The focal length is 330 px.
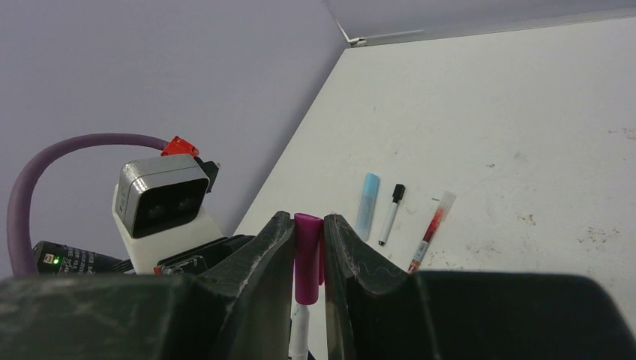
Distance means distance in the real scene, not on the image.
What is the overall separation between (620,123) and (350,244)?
0.49 m

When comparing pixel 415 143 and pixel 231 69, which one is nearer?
pixel 415 143

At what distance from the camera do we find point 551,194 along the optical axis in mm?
408

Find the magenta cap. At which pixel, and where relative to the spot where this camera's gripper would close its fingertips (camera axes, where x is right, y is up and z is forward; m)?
(308, 258), offset (0.000, -0.014, -0.017)

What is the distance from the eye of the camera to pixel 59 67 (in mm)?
477

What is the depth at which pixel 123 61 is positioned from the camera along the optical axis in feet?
1.75

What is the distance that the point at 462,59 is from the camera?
2.013 ft

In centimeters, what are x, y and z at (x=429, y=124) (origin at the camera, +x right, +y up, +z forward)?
(20.1, 9.8, 57.5)

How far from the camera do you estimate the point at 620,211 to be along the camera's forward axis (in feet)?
1.19

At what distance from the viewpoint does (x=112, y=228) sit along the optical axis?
56.5 cm

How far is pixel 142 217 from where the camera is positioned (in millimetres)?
179

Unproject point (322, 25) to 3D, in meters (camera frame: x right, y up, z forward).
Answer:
(0.018, 0.387, 0.814)

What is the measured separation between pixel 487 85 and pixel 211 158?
1.754 ft

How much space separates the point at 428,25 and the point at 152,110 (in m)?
0.60

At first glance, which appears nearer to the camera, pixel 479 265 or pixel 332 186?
pixel 479 265

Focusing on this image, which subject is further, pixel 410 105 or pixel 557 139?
pixel 410 105

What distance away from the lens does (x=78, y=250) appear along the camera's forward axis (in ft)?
0.75

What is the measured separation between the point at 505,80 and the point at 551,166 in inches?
7.26
